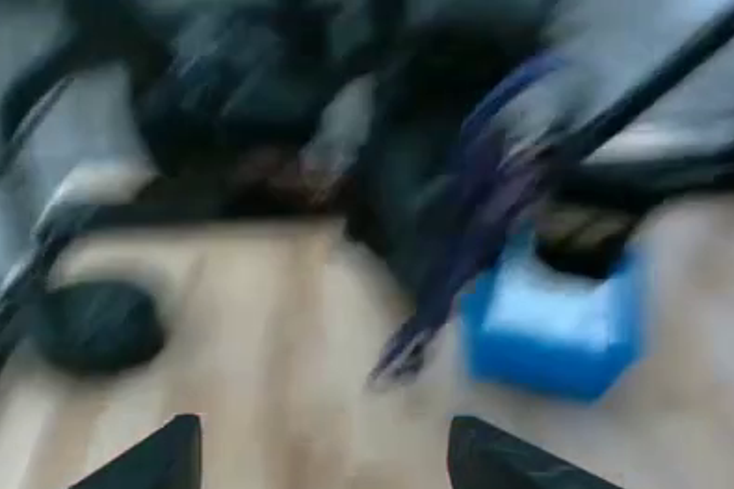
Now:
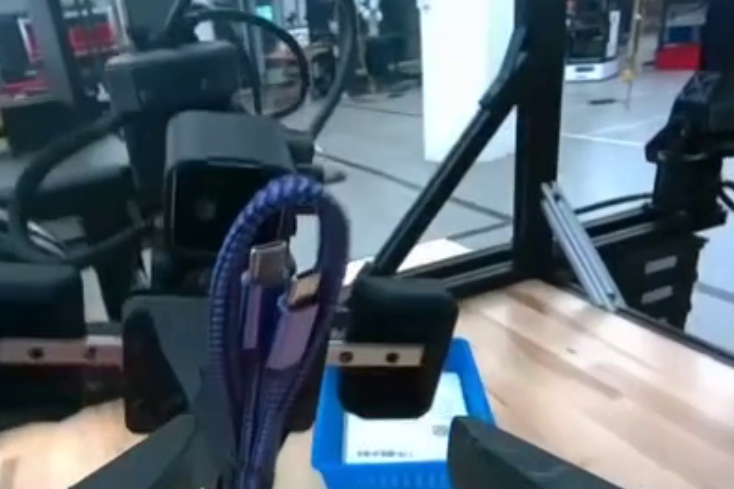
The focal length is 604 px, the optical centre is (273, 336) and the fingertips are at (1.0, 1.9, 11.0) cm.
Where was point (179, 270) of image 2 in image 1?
[412, 107]
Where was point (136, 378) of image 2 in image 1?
[357, 199]
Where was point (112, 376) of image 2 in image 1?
[338, 194]
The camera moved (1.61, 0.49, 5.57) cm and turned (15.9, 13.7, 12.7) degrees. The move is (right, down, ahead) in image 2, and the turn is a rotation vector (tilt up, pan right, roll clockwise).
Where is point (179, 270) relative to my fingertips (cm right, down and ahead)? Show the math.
Match in image 1: (412, 107)
Lens distortion: small
Corrected for the turn = (412, 107) rotated by (-15.9, -13.7, -12.7) degrees = (230, 279)
Shift in x = 230 − 179 = 51 px
Pixels from centre = 230 − 273 = -43 px
Depth = (focal length × move right − pixels from centre × move ahead) ÷ shift = (604 × 1.61 − (-43) × 5.57) ÷ 51 = (972.44 − (-239.51)) ÷ 51 = 1211.95 ÷ 51 = 23.8 cm
Right of the camera = (x − centre x) × depth ÷ focal length = (179 − 273) × 23.8 ÷ 604 = -3.7 cm
Down from the camera = (y − centre y) × depth ÷ focal length = (270 − 336) × 23.8 ÷ 604 = -2.6 cm
Offset = (right, down, depth) − fingertips = (-3.7, -2.6, 23.8) − (1.0, 1.9, 11.0) = (-4.7, -4.5, 12.8) cm
Between the fingers? no
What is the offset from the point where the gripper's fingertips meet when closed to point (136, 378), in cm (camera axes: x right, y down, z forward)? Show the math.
Match in image 1: (357, 199)
Lens distortion: small
Corrected for the turn = (357, 199) rotated by (-15.9, -13.7, -12.7) degrees = (199, 370)
Shift in x = 199 − 136 = 63 px
Pixels from centre = 199 − 273 = -74 px
Depth = (focal length × move right − pixels from centre × move ahead) ÷ shift = (604 × 1.61 − (-74) × 5.57) ÷ 63 = (972.44 − (-412.18)) ÷ 63 = 1384.62 ÷ 63 = 22.0 cm
Right of the camera = (x − centre x) × depth ÷ focal length = (136 − 273) × 22.0 ÷ 604 = -5.0 cm
Down from the camera = (y − centre y) × depth ÷ focal length = (378 − 336) × 22.0 ÷ 604 = 1.5 cm
Offset = (right, down, depth) − fingertips = (-5.0, 1.5, 22.0) − (1.0, 1.9, 11.0) = (-6.0, -0.4, 11.0) cm
Between the fingers? no
